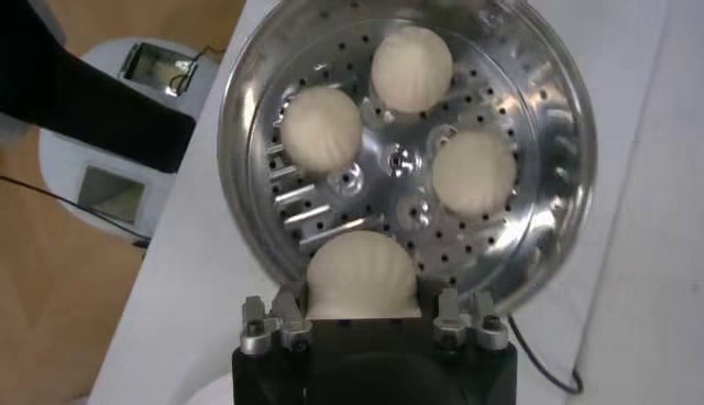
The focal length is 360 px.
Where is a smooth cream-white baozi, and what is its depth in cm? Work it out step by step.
Position in the image: (411, 65)
Opposite edges: (412, 26), (412, 111)
Span in pixels = 111 - 26 = 85 px
Actual span ≈ 7.4 cm
Depth = focal length * actual span / span in pixels = 360 * 7.4 / 85 = 31.3 cm
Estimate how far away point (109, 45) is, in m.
1.04
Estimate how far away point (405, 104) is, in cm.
34.0
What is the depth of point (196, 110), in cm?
101.5
